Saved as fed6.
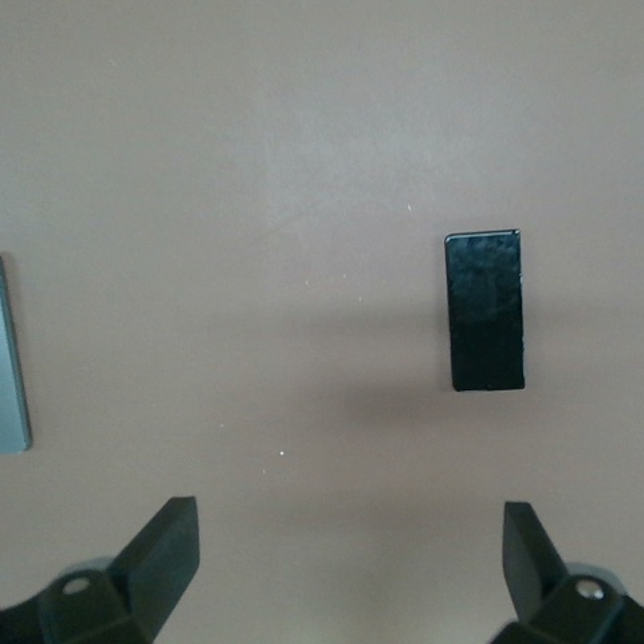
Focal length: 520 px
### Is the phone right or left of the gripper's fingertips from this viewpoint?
right

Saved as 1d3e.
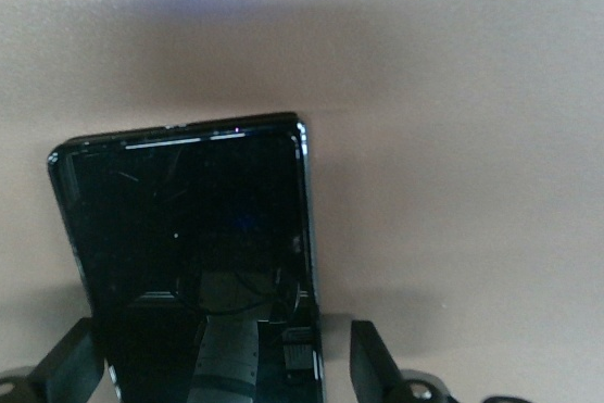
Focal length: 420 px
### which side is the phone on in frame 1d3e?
left

